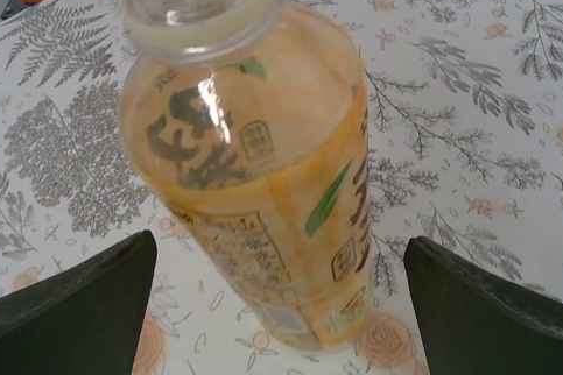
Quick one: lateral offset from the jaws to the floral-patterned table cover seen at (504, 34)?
right: 16.0 cm
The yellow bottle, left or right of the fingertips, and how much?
left: 0.6 cm
